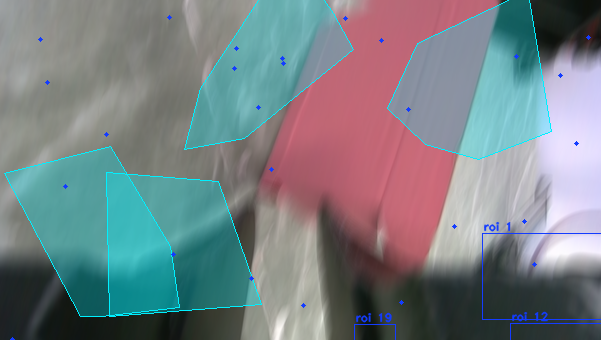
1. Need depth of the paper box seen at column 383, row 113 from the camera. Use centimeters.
Somewhere near 13.9 cm.
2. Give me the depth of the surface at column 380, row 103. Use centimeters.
Depth: 14.2 cm.
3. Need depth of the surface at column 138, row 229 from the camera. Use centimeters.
It's about 16.3 cm away.
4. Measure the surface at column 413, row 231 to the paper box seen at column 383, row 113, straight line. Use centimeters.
Roughly 5.5 cm.
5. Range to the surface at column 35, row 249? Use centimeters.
Roughly 13.8 cm.
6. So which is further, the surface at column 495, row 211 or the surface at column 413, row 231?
The surface at column 495, row 211, it's more distant.
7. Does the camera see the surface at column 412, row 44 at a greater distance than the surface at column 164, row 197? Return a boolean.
False
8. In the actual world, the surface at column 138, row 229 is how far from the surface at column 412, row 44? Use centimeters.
I get 16.6 cm.
